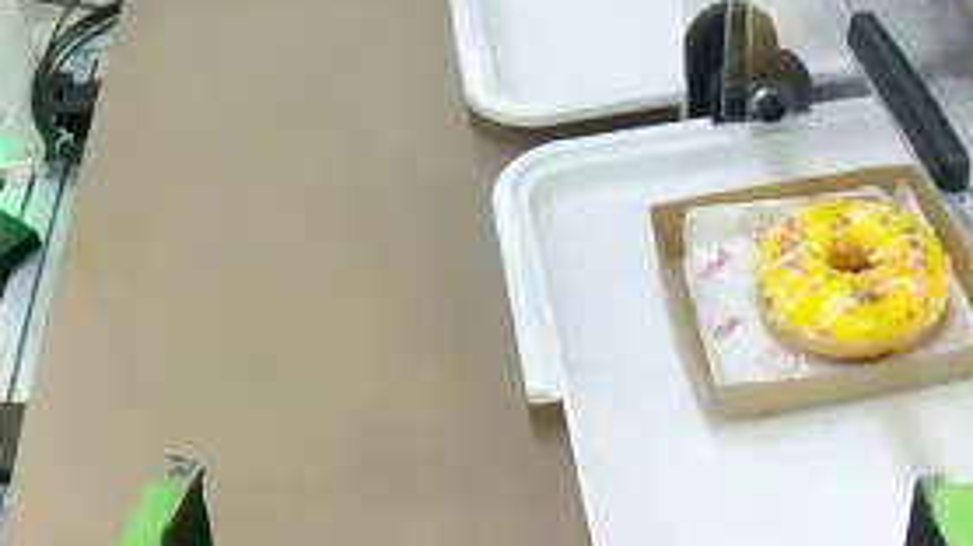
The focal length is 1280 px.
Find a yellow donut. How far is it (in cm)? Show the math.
Position in the image: (855, 278)
Opposite edges: (757, 280), (950, 280)
Span in pixels = 950 - 757 = 193 px
True span ≈ 9.2 cm
Distance from the camera = focal length · true span / span in pixels = 1280 · 9.2 / 193 = 61.0 cm
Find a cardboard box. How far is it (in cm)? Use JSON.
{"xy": [908, 372], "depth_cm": 54.7}
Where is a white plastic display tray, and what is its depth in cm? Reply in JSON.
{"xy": [565, 15], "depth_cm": 83.8}
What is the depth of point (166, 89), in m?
0.840
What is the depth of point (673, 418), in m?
0.562
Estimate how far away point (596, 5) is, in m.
0.845
